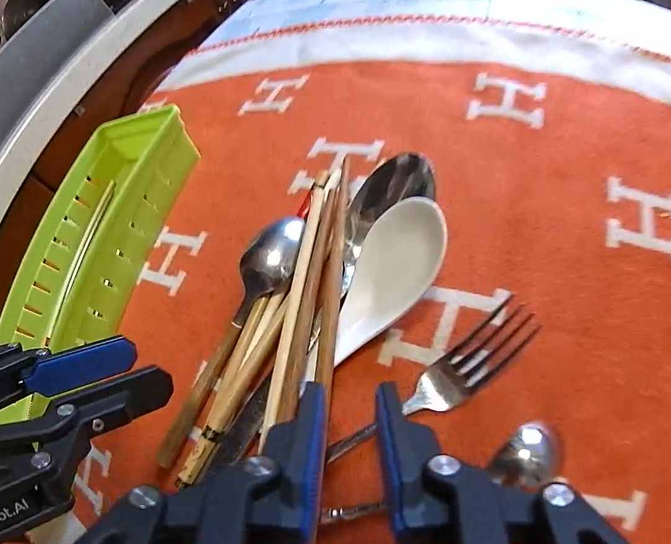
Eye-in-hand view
Depth to the spot at column 411, row 508, please.
[A] 47 millimetres
[B] 67 millimetres
B
Can you tell me whether the spot at column 600, row 269 or the spot at column 380, row 142 is closer to the camera?
[A] the spot at column 380, row 142
[B] the spot at column 600, row 269
B
How far away from the viewer does the spot at column 284, row 17 sit?
[A] 175 millimetres
[B] 359 millimetres
B
camera to the spot at column 505, row 512 distance pls
[A] 112 millimetres
[B] 63 millimetres
[C] 200 millimetres
B
What is the depth value of the spot at column 344, row 517?
[A] 66 millimetres
[B] 130 millimetres
B
How far into the scene is the spot at column 57, row 212, counting from the camera?
[A] 802 millimetres
[B] 453 millimetres
[C] 256 millimetres
[D] 1421 millimetres
C
Report the point-to-point distance between the spot at column 380, row 142 and the spot at column 344, row 517.
[A] 195 millimetres
[B] 296 millimetres
[C] 448 millimetres
A
